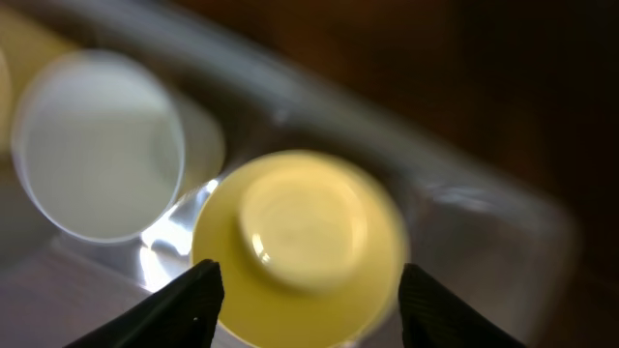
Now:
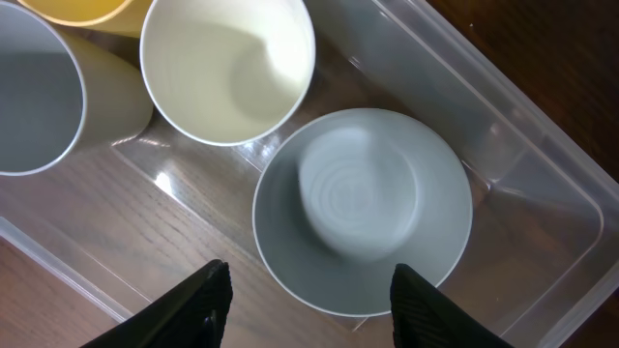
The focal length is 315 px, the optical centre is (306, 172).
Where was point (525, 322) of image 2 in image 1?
[514, 313]
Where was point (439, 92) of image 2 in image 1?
[355, 111]
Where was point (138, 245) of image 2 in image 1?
hidden
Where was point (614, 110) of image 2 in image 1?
[529, 83]
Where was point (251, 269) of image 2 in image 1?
[224, 329]
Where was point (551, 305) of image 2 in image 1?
[535, 290]
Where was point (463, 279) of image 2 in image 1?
hidden
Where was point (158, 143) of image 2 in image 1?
hidden
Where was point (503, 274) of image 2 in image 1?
[475, 270]
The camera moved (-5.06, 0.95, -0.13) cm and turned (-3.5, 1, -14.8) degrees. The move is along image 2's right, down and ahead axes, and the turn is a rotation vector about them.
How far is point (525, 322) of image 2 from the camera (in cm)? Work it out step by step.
Same point in image 1: (514, 313)
Lens distortion: small
Corrected for the turn = (514, 313) rotated by (3.5, -1, 14.8) degrees = (462, 335)
Shift in x = 462 − 525 = -63 px
Pixels from centre = 462 − 306 = 156 px
Depth = (focal length × move right − pixels from centre × move ahead) ÷ shift = (315 × (-5.06) − 156 × (-0.13)) ÷ (-63) = (-1593.9 − (-20.28)) ÷ (-63) = -1573.62 ÷ (-63) = 25.0 cm
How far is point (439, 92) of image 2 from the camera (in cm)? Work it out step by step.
Same point in image 1: (355, 111)
Lens distortion: small
Corrected for the turn = (355, 111) rotated by (3.5, -1, 14.8) degrees = (367, 105)
Shift in x = 367 − 439 = -72 px
Pixels from centre = 367 − 306 = 61 px
Depth = (focal length × move right − pixels from centre × move ahead) ÷ shift = (315 × (-5.06) − 61 × (-0.13)) ÷ (-72) = (-1593.9 − (-7.93)) ÷ (-72) = -1585.97 ÷ (-72) = 22.0 cm
